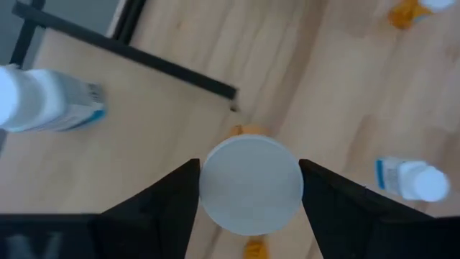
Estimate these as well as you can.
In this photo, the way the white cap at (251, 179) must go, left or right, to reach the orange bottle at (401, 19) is right.
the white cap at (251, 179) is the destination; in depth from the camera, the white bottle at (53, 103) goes closer
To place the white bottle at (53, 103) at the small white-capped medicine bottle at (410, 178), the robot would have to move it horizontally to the right in the image.
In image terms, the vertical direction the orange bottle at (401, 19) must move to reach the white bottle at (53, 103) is down.
